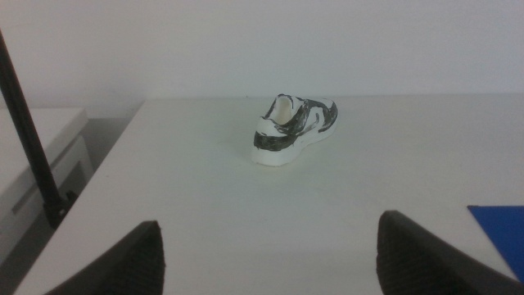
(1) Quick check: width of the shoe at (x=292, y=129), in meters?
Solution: 0.078 m
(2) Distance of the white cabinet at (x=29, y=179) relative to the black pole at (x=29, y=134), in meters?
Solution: 0.074 m
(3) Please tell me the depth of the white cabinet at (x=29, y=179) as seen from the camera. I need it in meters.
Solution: 0.455 m
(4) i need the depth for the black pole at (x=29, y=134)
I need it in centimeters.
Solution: 41.1 cm
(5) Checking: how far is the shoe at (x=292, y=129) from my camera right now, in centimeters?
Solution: 43.9 cm
